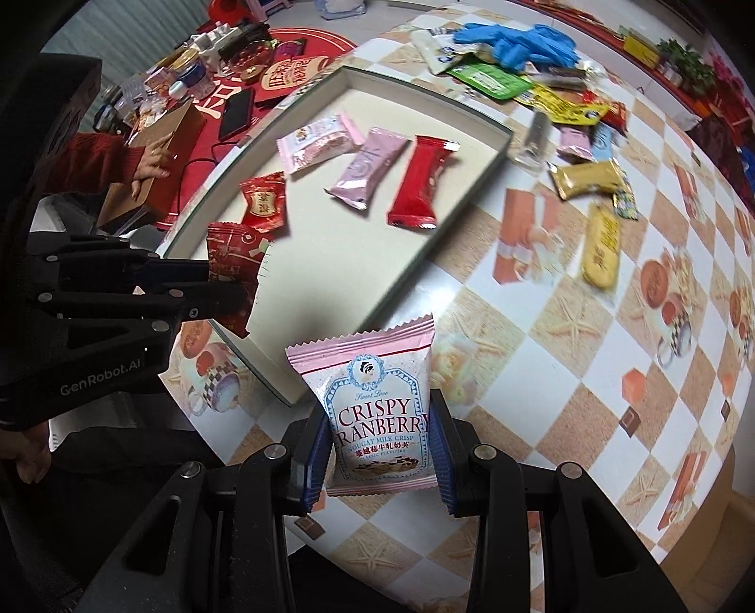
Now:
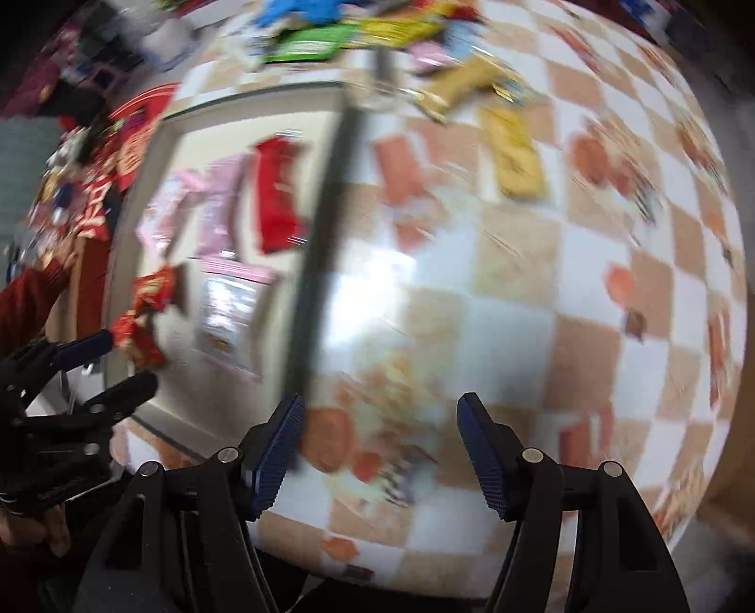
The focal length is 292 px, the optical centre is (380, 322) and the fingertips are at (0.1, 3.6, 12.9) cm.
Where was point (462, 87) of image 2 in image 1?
[591, 183]
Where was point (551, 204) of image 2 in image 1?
[612, 300]
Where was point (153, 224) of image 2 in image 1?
[299, 144]
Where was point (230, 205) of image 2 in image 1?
[378, 168]
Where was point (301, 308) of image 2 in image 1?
[401, 279]
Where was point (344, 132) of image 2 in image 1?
[492, 168]
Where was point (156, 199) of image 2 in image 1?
[311, 126]
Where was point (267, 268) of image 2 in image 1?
[389, 234]
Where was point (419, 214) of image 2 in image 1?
[519, 258]
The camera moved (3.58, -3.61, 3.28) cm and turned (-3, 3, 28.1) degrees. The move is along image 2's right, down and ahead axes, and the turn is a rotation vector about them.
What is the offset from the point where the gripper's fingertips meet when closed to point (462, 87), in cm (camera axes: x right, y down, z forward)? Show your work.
In image 1: (591, 183)
Lens distortion: too large to triangulate
Depth by eye ~ 15.9 cm
Right of the camera ~ 6.1 cm
Down from the camera ~ -17.6 cm
Offset = (right, down, depth) - fingertips = (6.1, -17.6, 15.9) - (0.1, 3.6, 12.9) = (6.0, -21.2, 3.0) cm
Between the fingers? no
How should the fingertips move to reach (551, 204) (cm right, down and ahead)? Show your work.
In image 1: (612, 300)
Lens distortion: too large to triangulate
Depth by eye ~ 16.7 cm
Right of the camera ~ 12.0 cm
Down from the camera ~ -8.3 cm
Offset = (right, down, depth) - fingertips = (12.0, -8.3, 16.7) - (0.1, 3.6, 12.9) = (11.9, -11.9, 3.8) cm
Between the fingers? no
